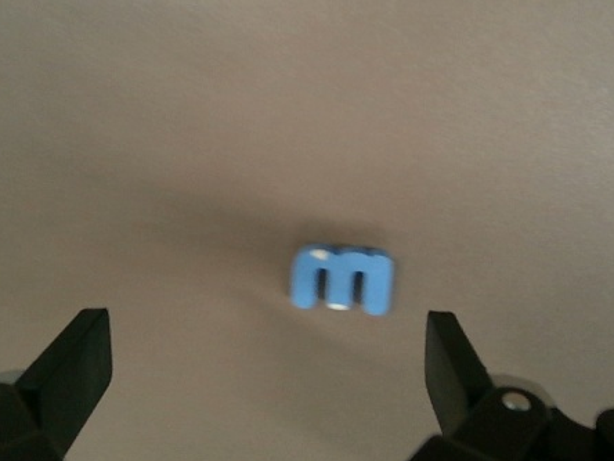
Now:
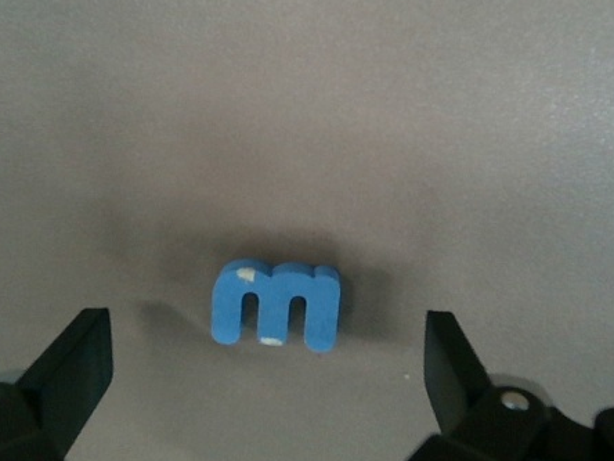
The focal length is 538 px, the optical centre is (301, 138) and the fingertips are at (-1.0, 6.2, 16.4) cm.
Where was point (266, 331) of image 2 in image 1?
[333, 299]
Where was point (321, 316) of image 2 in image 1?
[377, 287]
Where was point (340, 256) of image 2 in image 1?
[391, 241]
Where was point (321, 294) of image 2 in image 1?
[377, 270]
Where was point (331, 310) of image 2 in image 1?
[385, 283]
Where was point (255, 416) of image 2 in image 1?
[325, 365]
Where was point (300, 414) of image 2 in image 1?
[362, 365]
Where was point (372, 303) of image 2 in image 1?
[417, 278]
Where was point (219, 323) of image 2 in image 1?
[297, 291]
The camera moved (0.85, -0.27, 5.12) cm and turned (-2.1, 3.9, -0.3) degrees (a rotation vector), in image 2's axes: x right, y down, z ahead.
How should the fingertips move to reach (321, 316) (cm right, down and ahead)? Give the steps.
In image 1: (377, 287)
Lens distortion: small
Corrected for the turn = (377, 287) rotated by (2.1, -3.9, 0.3) degrees = (339, 265)
Disparity in y = 265 − 316 = -51 px
Pixels from centre = 265 − 138 = 127 px
Depth = (focal length × move down − pixels from centre × move ahead) / disparity = (538 × (-0.27) − 127 × 5.12) / (-51) = (-145.26 − 650.24) / (-51) = -795.5 / (-51) = 15.6 cm
Right of the camera = (x − centre x) × depth / focal length = (321 − 301) × 15.6 / 538 = 0.6 cm
Down from the camera = (y − centre y) × depth / focal length = (316 − 138) × 15.6 / 538 = 5.2 cm
Offset = (right, down, depth) − fingertips = (0.6, 5.2, 15.6) − (-1.0, 6.2, 16.4) = (1.6, -1.0, -0.8) cm
Between the fingers? maybe
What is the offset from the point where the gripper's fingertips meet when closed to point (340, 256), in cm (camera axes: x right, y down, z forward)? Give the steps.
In image 1: (391, 241)
Lens distortion: small
Corrected for the turn = (391, 241) rotated by (2.1, -3.9, 0.3) degrees = (353, 220)
Disparity in y = 220 − 256 = -36 px
Pixels from centre = 220 − 138 = 82 px
Depth = (focal length × move down − pixels from centre × move ahead) / disparity = (538 × (-0.27) − 82 × 5.12) / (-36) = (-145.26 − 419.84) / (-36) = -565.1 / (-36) = 15.7 cm
Right of the camera = (x − centre x) × depth / focal length = (340 − 301) × 15.7 / 538 = 1.1 cm
Down from the camera = (y − centre y) × depth / focal length = (256 − 138) × 15.7 / 538 = 3.4 cm
Offset = (right, down, depth) − fingertips = (1.1, 3.4, 15.7) − (-1.0, 6.2, 16.4) = (2.1, -2.8, -0.7) cm
Between the fingers? no
